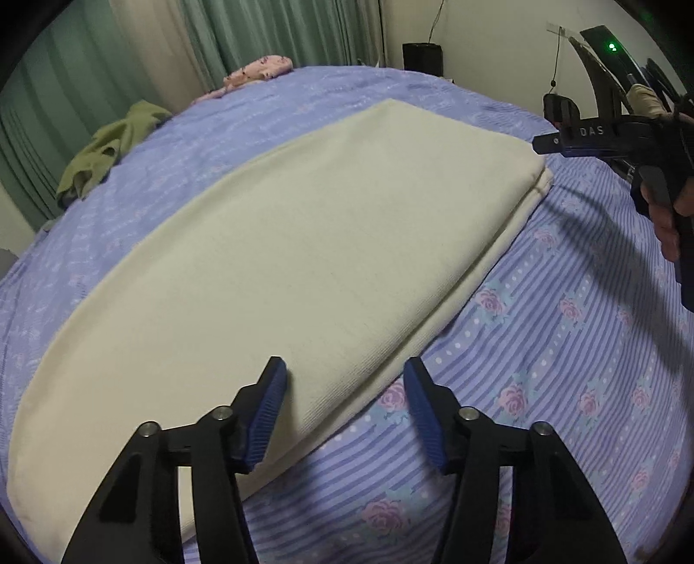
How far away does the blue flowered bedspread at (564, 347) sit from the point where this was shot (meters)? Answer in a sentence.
The blue flowered bedspread at (564, 347) lies at roughly 0.120 meters from the camera.
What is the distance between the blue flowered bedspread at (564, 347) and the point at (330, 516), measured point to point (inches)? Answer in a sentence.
The 3D distance between the blue flowered bedspread at (564, 347) and the point at (330, 516) comes to 6.4 inches.
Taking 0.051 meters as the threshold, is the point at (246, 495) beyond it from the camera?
yes
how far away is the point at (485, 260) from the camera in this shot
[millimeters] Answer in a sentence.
In camera coordinates, the point at (485, 260) has a depth of 160 millimeters.
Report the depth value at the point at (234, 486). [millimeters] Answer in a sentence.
The point at (234, 486) has a depth from the camera of 49 millimeters.
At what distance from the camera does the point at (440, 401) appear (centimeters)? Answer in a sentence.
Along the camera's viewing axis, the point at (440, 401) is 8.4 centimeters out.
